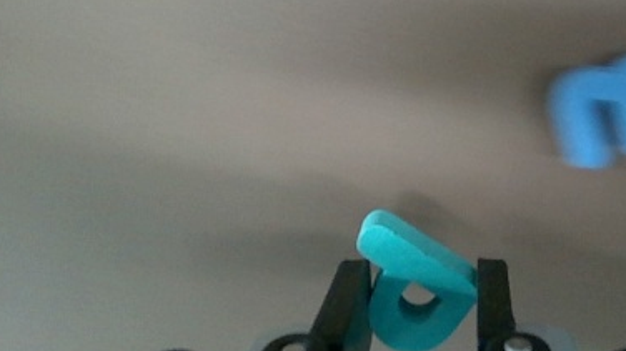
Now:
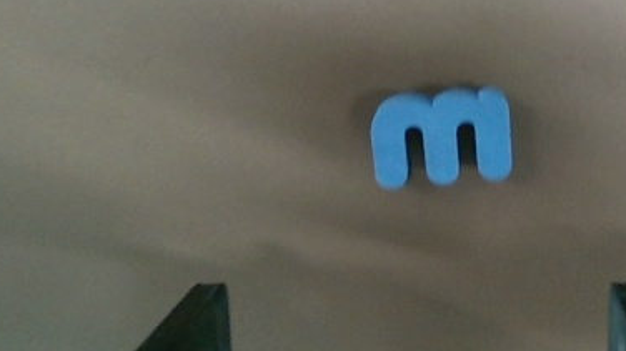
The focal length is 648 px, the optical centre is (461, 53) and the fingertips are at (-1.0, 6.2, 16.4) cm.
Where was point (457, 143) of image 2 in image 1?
out of view
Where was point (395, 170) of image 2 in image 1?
[584, 145]
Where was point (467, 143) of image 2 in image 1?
out of view
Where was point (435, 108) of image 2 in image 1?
[622, 78]
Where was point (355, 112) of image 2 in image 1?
[531, 93]
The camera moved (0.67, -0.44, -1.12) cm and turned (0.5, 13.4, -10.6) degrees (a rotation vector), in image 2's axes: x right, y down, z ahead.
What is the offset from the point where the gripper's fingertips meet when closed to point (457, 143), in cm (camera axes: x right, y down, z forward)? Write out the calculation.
In image 1: out of view, so can't triangulate
Estimated depth ≈ 17.8 cm
Right of the camera = (x - centre x) · depth / focal length = (457 - 461) · 17.8 / 648 = -0.1 cm
Down from the camera = (y - centre y) · depth / focal length = (143 - 53) · 17.8 / 648 = 2.5 cm
From the fingertips = (right, down, depth) - fingertips = (-0.1, 2.5, 17.8) - (-1.0, 6.2, 16.4) = (0.9, -3.7, 1.4) cm
Would closing now pinch that exact spot? no
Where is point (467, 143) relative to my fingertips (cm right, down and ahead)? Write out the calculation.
In image 1: out of view, so can't triangulate
Estimated depth ≈ 18.0 cm
Right of the camera = (x - centre x) · depth / focal length = (467 - 461) · 18.0 / 648 = 0.2 cm
Down from the camera = (y - centre y) · depth / focal length = (143 - 53) · 18.0 / 648 = 2.5 cm
From the fingertips = (right, down, depth) - fingertips = (0.2, 2.5, 18.0) - (-1.0, 6.2, 16.4) = (1.2, -3.7, 1.6) cm
Would closing now pinch that exact spot? no
